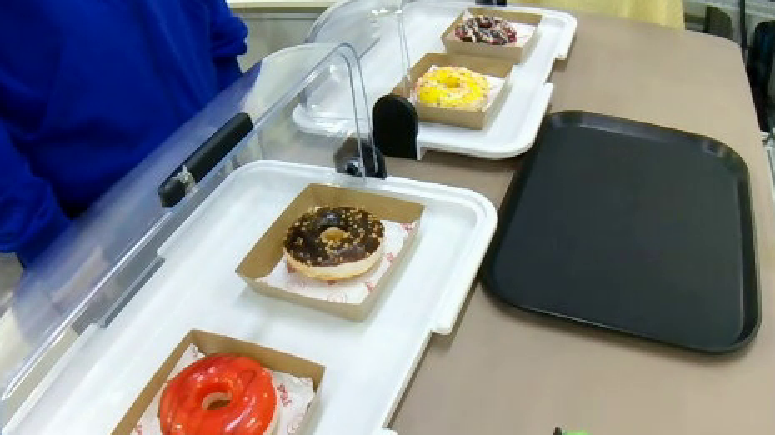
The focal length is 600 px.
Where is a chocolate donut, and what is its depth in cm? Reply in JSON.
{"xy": [334, 242], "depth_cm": 56.0}
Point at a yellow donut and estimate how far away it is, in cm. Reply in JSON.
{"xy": [445, 87], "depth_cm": 74.0}
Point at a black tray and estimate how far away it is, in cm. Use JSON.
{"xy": [627, 230], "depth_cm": 55.7}
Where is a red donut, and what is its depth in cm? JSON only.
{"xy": [219, 405], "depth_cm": 43.8}
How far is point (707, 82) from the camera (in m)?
0.75
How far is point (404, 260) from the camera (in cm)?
56.2
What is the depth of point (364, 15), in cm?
57.8
